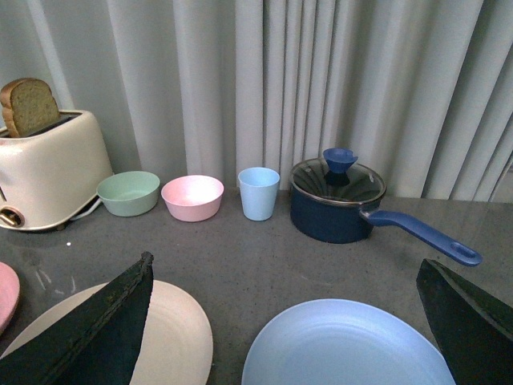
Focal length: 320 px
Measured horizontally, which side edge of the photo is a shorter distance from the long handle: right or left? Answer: right
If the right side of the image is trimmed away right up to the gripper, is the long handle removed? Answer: yes
